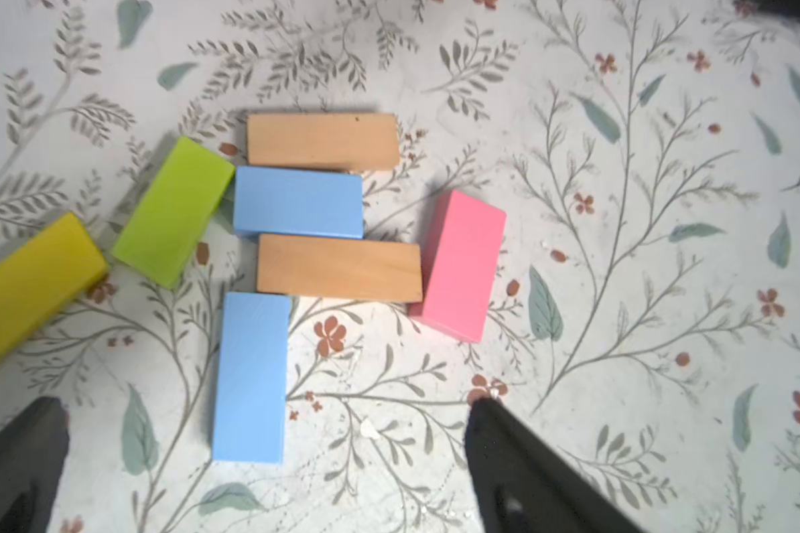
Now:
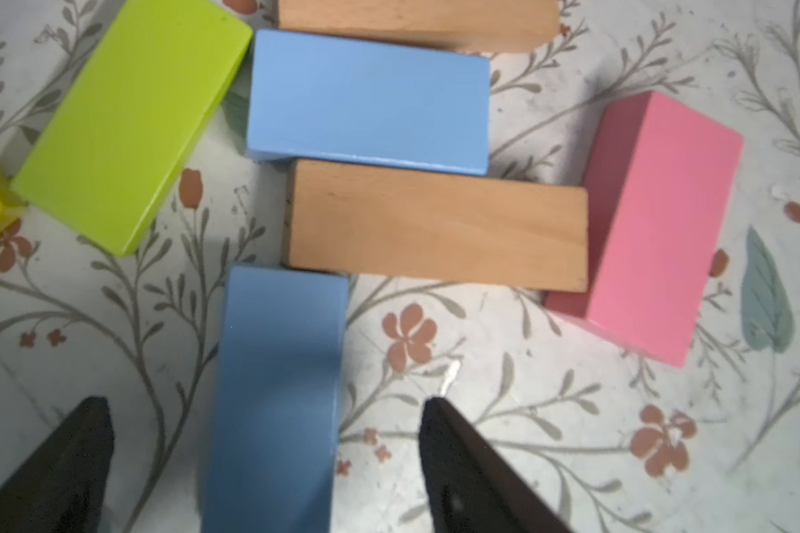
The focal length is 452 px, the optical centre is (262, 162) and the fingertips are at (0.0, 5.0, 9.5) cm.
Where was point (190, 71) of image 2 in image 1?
[202, 188]
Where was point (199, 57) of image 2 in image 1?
[207, 181]
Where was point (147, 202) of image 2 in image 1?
[180, 260]
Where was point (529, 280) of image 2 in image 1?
[390, 296]
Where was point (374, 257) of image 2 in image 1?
[304, 285]
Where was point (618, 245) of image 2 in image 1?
[438, 274]
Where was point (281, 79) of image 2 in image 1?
[251, 191]
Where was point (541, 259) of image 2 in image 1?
[395, 283]
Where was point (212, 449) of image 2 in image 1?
[216, 402]
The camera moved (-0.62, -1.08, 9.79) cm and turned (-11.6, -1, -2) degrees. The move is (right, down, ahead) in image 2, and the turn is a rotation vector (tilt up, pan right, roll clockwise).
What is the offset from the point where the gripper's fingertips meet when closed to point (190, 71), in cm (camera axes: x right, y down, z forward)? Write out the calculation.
Match in image 1: (202, 188)
Lens distortion: small, but non-square pixels can throw off triangulation
Depth by eye ≈ 10.9 cm
Right of the camera = (x − centre x) × depth ÷ focal length = (190 − 262) × 10.9 ÷ 452 = -1.7 cm
Down from the camera = (y − centre y) × depth ÷ focal length = (71 − 162) × 10.9 ÷ 452 = -2.2 cm
From the fingertips = (right, down, depth) − fingertips = (-1.7, -2.2, 10.9) − (0.0, 5.0, 9.5) = (-1.7, -7.2, 1.4) cm
Would closing now pinch that exact spot? no
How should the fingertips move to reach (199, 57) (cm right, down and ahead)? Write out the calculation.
Match in image 1: (207, 181)
Lens distortion: small, but non-square pixels can throw off triangulation
Depth by eye ≈ 10.9 cm
Right of the camera = (x − centre x) × depth ÷ focal length = (199 − 262) × 10.9 ÷ 452 = -1.5 cm
Down from the camera = (y − centre y) × depth ÷ focal length = (57 − 162) × 10.9 ÷ 452 = -2.5 cm
From the fingertips = (right, down, depth) − fingertips = (-1.5, -2.5, 10.9) − (0.0, 5.0, 9.5) = (-1.5, -7.5, 1.4) cm
Would closing now pinch that exact spot? no
